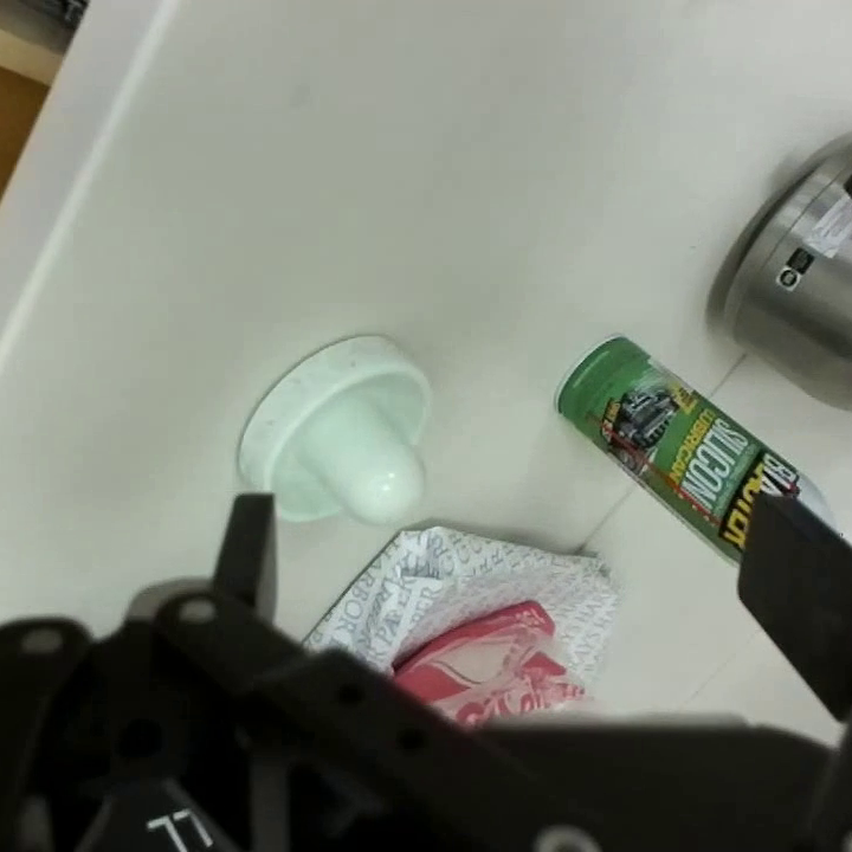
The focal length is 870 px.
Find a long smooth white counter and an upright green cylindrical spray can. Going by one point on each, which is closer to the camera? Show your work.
Long smooth white counter: pixel (290, 213), depth ≈ 32.8 cm
Upright green cylindrical spray can: pixel (677, 443), depth ≈ 51.8 cm
Depths: 32.8 < 51.8
Answer: long smooth white counter
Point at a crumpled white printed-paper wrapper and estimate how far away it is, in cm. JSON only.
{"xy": [450, 568], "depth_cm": 57.4}
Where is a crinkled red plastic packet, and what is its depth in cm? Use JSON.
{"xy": [491, 664], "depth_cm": 67.2}
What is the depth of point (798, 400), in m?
0.722
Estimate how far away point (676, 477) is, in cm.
51.9
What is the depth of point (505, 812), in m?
0.073
